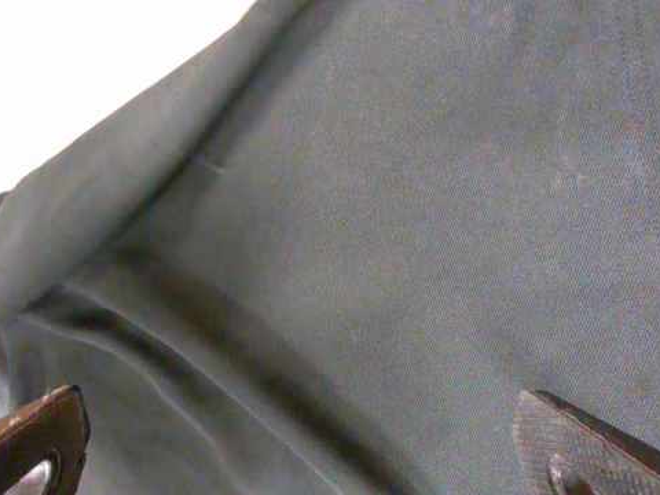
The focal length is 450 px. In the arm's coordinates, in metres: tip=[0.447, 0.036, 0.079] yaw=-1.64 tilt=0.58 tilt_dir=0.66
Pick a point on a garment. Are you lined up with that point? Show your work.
Garment: at (387, 226)
Where the gripper would land: (401, 333)
Offset right in the image ≈ -0.006 m
Offset up in the image ≈ 0.043 m
Image right, in the arm's axes = (cos(yaw), sin(yaw)) = (cos(-1.64), sin(-1.64)) = (-0.069, -0.998)
Image up, in the arm's axes = (-sin(yaw), cos(yaw)) = (0.998, -0.069)
Move = offset right × image right + offset up × image up = -0.006 × (-0.069, -0.998) + 0.043 × (0.998, -0.069) = (0.043, 0.003) m
New position = tip + move = (0.447, 0.036) + (0.043, 0.003) = (0.490, 0.039) m
Length of the move = √(0.043² + 0.003²) = 0.043 m
Lined up (within 0.02 m)? 0.043 ≥ 0.02, so no
